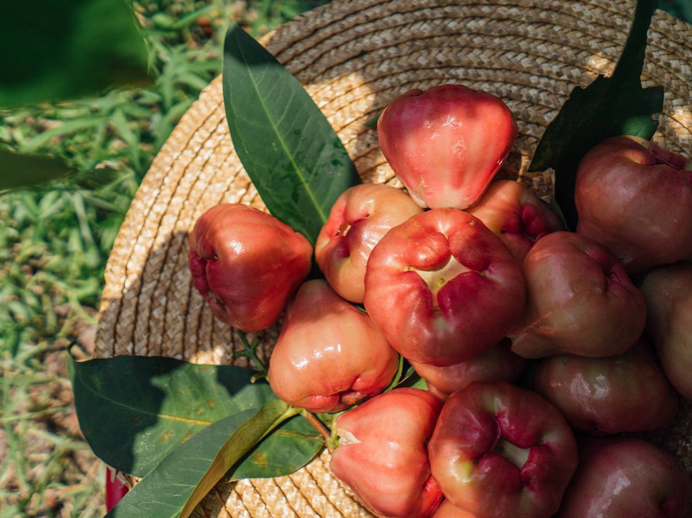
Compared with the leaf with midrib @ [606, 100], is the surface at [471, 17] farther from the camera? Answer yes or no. Yes
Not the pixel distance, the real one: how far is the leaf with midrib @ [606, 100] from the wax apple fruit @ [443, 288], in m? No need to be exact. Close to 0.10 m.
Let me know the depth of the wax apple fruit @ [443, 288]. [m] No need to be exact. The depth is 0.31 m.
